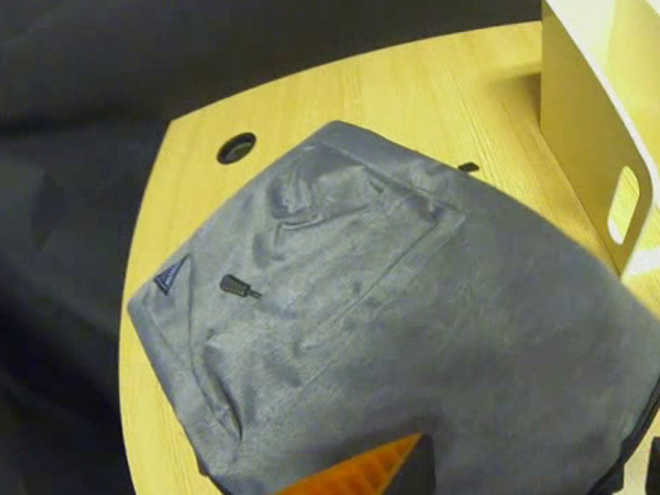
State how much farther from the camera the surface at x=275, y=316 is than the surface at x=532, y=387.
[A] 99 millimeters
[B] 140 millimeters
A
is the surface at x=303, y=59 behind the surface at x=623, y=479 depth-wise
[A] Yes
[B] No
A
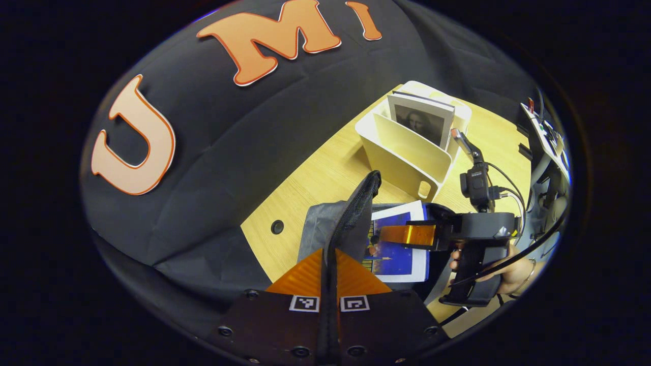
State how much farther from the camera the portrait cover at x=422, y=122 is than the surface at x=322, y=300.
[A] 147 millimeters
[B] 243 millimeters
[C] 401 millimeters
B
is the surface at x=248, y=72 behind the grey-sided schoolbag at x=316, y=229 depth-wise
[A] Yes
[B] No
B
